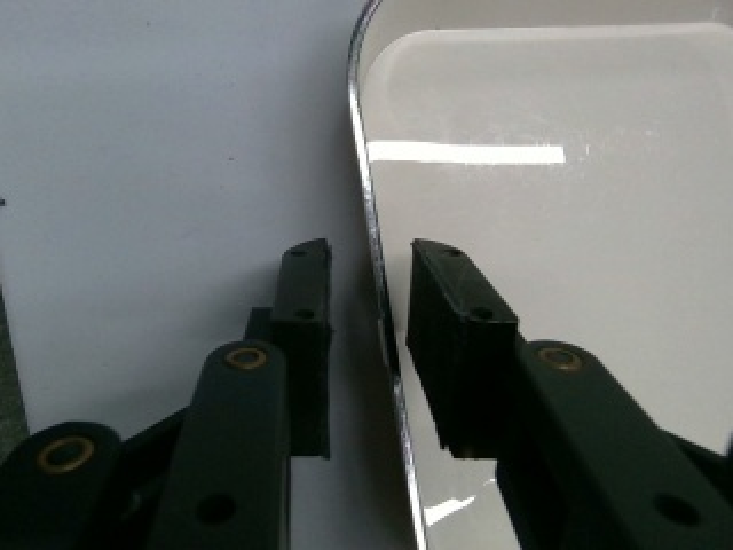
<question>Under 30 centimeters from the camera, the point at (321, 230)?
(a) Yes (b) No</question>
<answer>a</answer>
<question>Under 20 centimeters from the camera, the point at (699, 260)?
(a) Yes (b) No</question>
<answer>a</answer>
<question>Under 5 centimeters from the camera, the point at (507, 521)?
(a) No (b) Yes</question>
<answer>a</answer>
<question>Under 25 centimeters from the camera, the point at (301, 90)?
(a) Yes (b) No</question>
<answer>a</answer>
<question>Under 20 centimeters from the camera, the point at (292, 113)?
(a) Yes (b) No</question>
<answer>a</answer>
